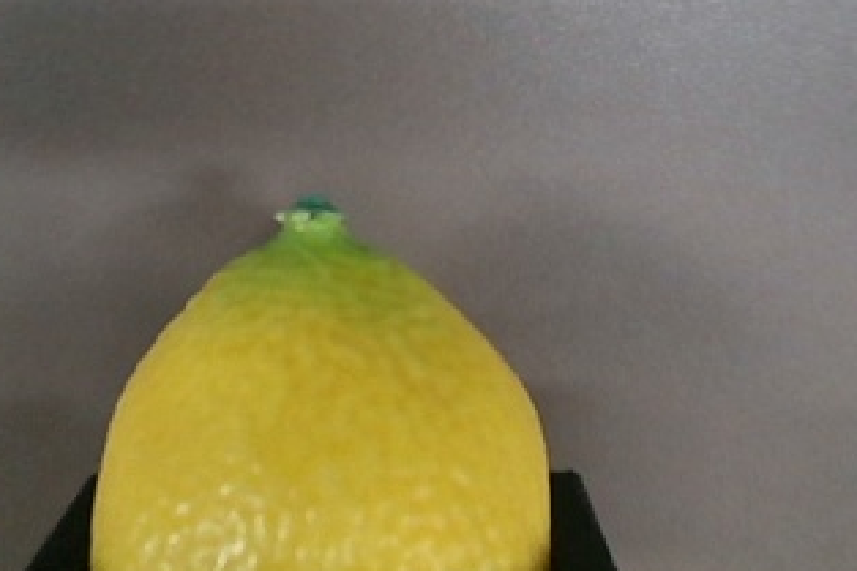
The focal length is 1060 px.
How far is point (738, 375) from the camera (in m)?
0.186
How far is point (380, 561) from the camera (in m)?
0.110
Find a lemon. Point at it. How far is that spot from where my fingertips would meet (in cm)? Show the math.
Where the fingertips would meet: at (335, 515), depth ≈ 16.4 cm
Lemon: at (323, 528), depth ≈ 11.1 cm
Ahead = object depth − fingertip depth = 11.1 − 16.4 = -5.3 cm
Right of the fingertips ≈ 0.2 cm
Down from the fingertips ≈ -1.8 cm
Total distance = √(ahead² + right² + down²) = √((-5.3)² + 0.2² + (-1.8)²) = 5.6 cm
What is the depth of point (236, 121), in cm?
17.9
